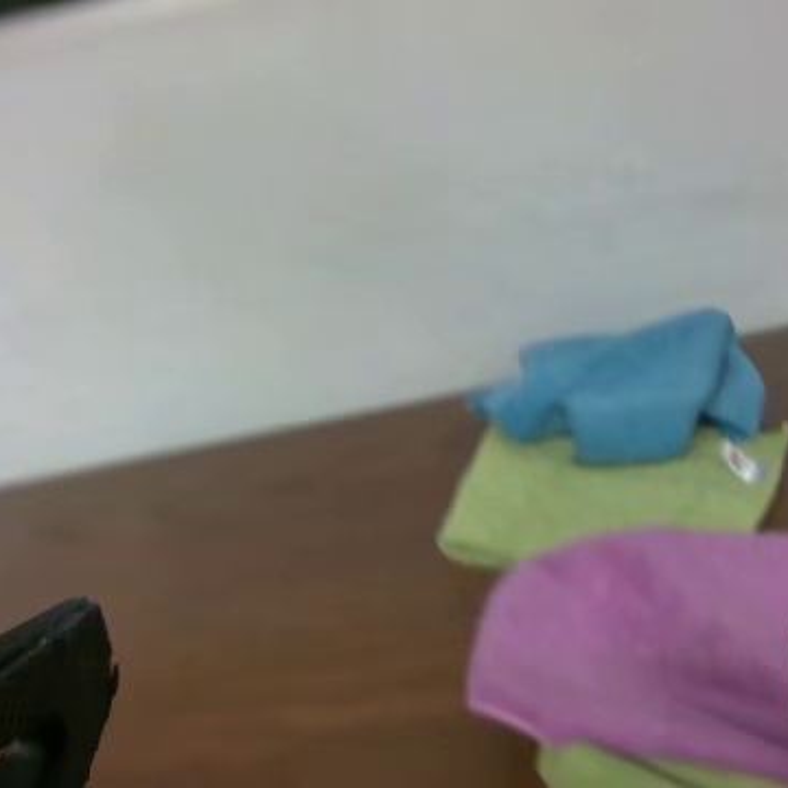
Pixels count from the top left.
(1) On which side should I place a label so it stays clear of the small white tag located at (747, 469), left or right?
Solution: Left
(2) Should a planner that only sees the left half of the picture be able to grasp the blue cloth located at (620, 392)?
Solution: No
